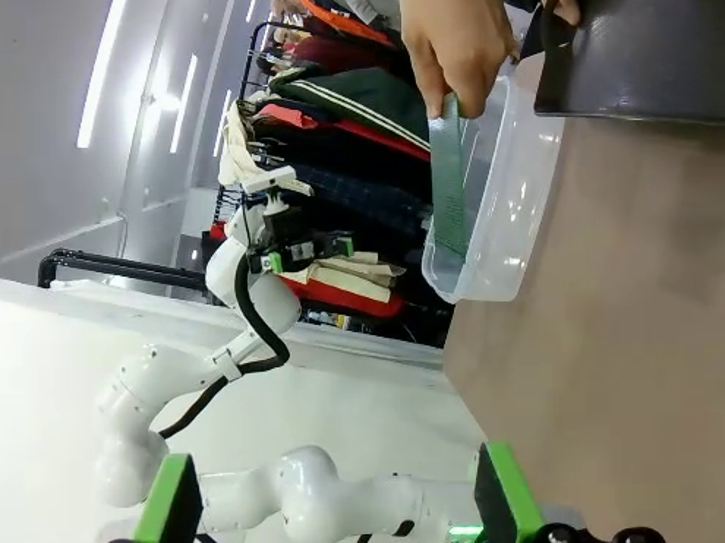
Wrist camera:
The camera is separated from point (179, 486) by 0.121 m.
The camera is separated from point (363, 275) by 2.034 m.
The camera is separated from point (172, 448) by 1.932 m.
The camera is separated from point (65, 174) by 2.795 m.
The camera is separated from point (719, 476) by 0.316 m.
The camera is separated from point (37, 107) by 2.221 m.
